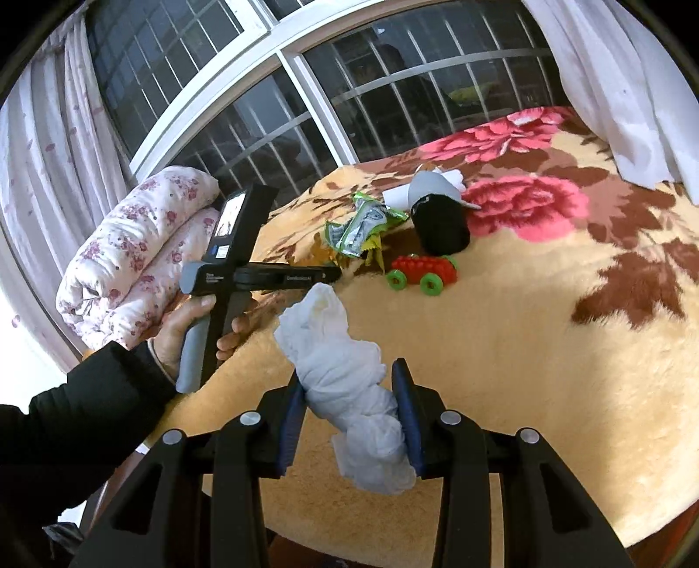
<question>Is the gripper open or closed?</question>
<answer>Closed on something</answer>
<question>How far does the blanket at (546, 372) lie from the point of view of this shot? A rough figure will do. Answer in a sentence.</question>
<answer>That's 4 inches.</answer>
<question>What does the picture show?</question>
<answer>A black gripper holds a crumpled white tissue or cloth over a tan flowered blanket with a few small items on it, while a hand holds another black device at the left, near barred windows.</answer>
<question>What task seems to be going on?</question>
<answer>Picking up small items from a bed</answer>
